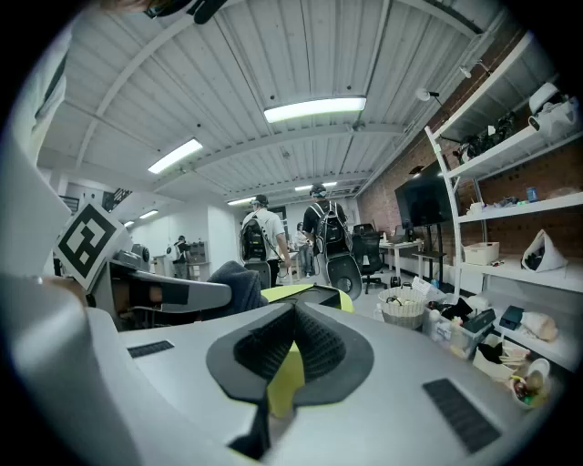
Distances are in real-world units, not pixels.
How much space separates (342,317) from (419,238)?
9.948 ft

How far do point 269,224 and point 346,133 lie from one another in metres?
2.17

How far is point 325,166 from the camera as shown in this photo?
3662mm

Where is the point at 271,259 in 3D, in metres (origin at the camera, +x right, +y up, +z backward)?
(-0.268, -0.290, -1.557)

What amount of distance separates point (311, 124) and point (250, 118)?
1056 mm

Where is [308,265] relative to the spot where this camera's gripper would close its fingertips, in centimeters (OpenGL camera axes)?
(40.1, -81.1, -370.3)

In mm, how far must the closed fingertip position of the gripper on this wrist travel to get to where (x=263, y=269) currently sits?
1412

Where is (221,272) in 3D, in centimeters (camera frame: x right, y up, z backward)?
(-9.5, -5.0, -16.5)

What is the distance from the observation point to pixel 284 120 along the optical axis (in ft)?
6.31

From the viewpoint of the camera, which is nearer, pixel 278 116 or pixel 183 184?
pixel 278 116

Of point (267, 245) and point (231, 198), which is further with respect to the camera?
point (231, 198)

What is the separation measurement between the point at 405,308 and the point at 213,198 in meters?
5.16

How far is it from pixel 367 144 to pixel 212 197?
4.71 meters

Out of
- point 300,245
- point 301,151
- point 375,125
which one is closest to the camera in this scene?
point 375,125

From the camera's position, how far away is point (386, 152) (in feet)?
9.16

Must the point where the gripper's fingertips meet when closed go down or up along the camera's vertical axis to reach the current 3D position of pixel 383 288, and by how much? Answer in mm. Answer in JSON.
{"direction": "down", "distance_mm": 922}

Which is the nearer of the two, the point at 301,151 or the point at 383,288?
the point at 383,288

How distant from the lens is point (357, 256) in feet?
7.25

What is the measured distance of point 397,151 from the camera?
7.249 feet

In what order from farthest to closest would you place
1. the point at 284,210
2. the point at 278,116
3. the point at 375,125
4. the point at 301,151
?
the point at 284,210
the point at 301,151
the point at 375,125
the point at 278,116

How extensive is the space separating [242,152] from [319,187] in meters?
1.83

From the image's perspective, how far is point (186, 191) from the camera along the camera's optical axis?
11.358 feet

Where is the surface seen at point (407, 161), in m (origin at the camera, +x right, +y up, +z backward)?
(2.304, 1.492, -2.140)

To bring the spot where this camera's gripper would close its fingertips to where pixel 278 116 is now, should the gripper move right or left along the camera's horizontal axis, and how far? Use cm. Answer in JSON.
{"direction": "left", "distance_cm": 19.7}

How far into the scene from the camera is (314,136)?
84.64 inches

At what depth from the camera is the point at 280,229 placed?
5.013 ft

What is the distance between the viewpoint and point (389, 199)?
122.41 inches
